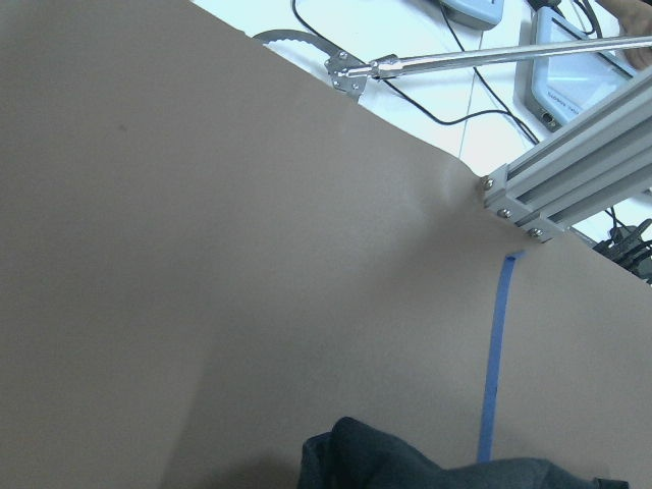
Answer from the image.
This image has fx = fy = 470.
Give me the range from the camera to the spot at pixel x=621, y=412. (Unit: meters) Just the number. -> 0.360
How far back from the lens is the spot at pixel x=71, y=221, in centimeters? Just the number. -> 24.1
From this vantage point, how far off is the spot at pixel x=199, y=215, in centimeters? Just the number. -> 27.2
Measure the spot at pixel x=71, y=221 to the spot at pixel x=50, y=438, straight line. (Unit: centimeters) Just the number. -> 10.3
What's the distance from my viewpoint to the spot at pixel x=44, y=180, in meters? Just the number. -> 0.243
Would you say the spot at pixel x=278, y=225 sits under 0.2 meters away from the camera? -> No.
